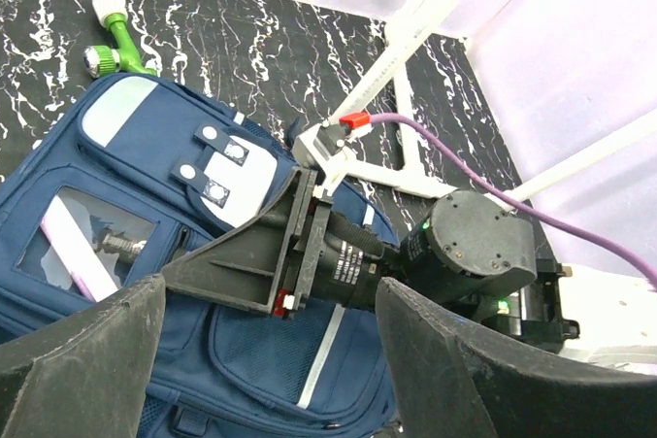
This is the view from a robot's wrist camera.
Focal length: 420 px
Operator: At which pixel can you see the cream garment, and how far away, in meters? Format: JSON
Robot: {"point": null, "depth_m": null}
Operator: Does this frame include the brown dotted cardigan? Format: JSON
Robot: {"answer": false}
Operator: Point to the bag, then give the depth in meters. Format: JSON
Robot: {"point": [259, 351], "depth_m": 0.34}
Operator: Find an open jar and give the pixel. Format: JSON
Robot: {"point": null}
